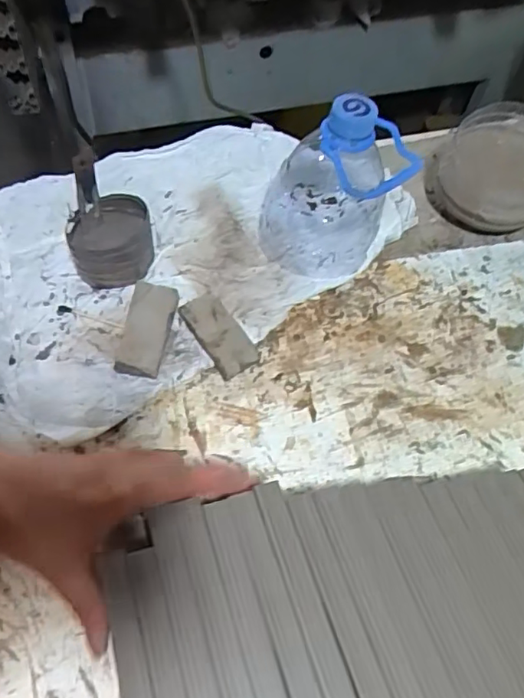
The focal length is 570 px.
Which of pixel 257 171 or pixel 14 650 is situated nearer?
pixel 14 650

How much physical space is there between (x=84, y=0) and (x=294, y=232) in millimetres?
1572

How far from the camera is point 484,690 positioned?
0.30m

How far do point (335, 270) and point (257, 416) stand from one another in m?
0.15

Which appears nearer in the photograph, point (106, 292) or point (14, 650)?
point (14, 650)

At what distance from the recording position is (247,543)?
0.31m

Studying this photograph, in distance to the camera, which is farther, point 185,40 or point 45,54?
point 185,40

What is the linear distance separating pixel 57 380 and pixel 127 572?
0.538 feet

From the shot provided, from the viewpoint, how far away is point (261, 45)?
135.2 centimetres

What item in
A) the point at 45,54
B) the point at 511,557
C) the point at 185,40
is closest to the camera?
the point at 511,557

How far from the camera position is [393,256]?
19.88 inches

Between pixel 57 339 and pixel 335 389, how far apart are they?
0.21 meters

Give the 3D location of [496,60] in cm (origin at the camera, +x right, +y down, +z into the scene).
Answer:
(63.7, -79.0, 159.1)

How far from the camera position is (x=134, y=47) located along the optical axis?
4.437 ft

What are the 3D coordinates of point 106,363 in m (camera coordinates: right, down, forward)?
(-0.117, 0.011, 0.418)

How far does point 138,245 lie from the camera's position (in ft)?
1.41

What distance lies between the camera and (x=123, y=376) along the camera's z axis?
41.3 cm

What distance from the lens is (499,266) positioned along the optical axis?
502mm

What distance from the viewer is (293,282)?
0.47m

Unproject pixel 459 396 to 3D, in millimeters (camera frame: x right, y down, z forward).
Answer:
(144, 34, 431)

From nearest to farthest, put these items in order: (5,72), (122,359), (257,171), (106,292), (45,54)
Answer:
1. (122,359)
2. (106,292)
3. (257,171)
4. (5,72)
5. (45,54)

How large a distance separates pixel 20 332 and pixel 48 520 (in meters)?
0.18

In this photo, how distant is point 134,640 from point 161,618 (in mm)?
17
